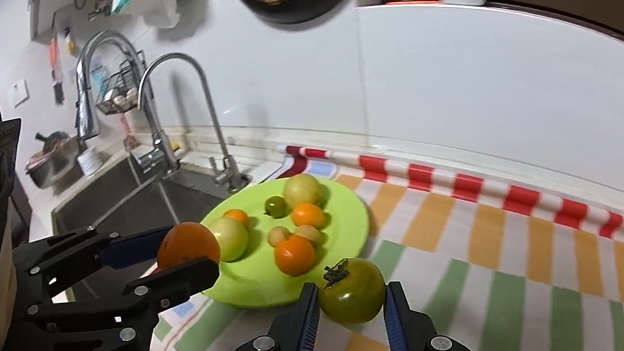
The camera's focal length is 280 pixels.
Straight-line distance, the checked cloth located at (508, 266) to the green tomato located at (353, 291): 0.229m.
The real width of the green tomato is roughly 0.027m.
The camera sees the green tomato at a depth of 0.104m.
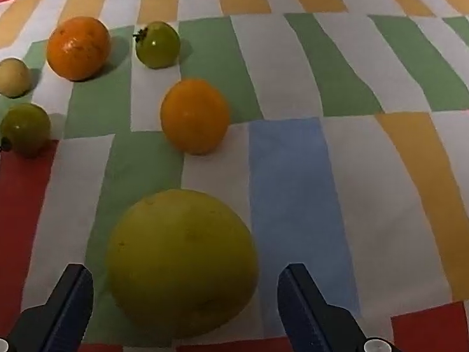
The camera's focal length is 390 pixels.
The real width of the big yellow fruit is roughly 0.048m.
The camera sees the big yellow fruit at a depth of 0.107m.
